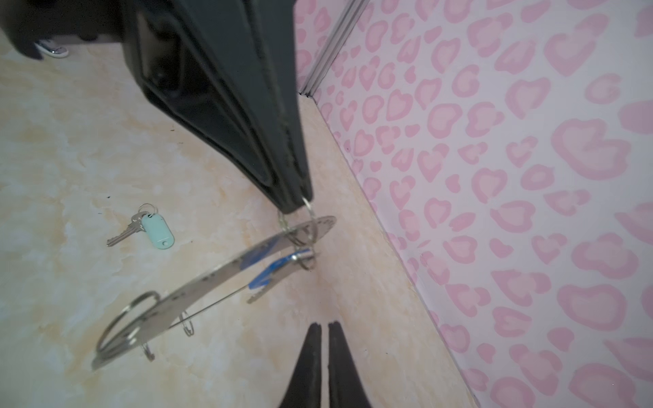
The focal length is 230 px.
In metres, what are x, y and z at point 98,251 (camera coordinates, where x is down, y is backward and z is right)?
(0.046, -0.244, -0.242)

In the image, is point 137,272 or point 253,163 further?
point 137,272

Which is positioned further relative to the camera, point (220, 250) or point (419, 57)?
point (419, 57)

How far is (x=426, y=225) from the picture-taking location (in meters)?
0.541

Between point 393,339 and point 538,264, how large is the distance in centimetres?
28.4

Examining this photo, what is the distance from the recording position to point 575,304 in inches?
14.63

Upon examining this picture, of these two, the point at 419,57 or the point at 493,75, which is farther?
the point at 419,57

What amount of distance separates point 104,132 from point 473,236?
0.649 m

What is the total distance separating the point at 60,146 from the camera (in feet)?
0.903

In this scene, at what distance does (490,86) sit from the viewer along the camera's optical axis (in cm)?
44.3

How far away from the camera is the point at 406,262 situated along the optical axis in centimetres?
57.5

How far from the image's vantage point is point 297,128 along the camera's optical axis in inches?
3.12

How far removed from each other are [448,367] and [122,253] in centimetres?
57.1

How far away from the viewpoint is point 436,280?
1.731ft

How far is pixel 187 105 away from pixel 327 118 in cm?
71.2

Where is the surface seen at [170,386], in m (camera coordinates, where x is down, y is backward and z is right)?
(0.164, -0.222, -0.149)

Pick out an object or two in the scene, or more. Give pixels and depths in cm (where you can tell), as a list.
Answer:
- blue tag (270, 271)
- mint-tagged key (155, 230): 28.5 cm

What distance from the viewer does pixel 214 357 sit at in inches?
9.94
